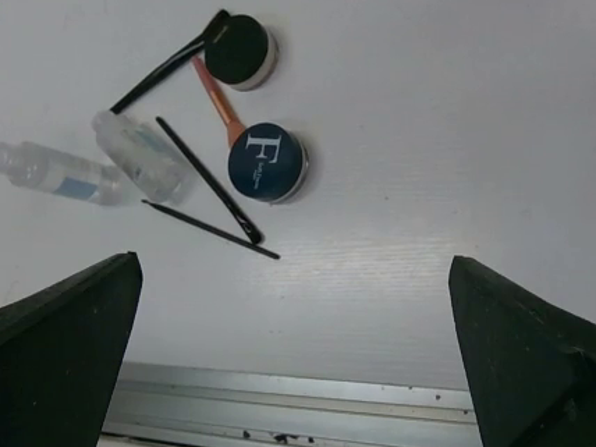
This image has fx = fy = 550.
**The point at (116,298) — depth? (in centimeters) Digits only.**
13.5

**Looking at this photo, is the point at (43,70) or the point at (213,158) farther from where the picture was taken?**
point at (43,70)

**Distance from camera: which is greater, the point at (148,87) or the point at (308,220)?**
point at (148,87)

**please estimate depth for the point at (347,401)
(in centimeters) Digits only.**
41.1

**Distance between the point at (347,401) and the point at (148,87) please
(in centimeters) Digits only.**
35.3

